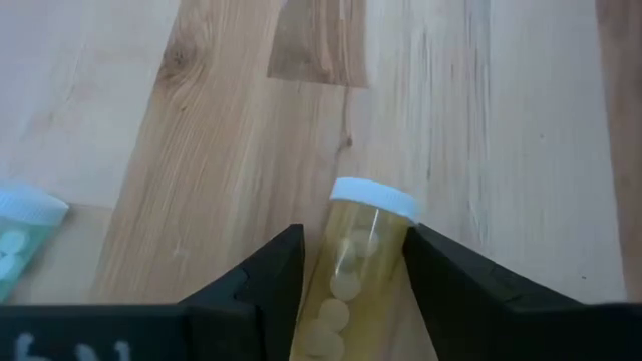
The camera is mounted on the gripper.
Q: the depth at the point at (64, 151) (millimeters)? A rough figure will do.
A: 110 millimetres
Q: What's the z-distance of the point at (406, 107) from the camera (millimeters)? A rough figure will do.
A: 113 millimetres
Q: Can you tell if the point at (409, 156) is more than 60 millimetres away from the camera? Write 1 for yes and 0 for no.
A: 1
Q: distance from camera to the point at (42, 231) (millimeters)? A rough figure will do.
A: 102 millimetres
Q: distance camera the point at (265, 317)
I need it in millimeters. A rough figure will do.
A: 62 millimetres
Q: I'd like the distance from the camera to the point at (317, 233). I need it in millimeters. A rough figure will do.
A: 102 millimetres
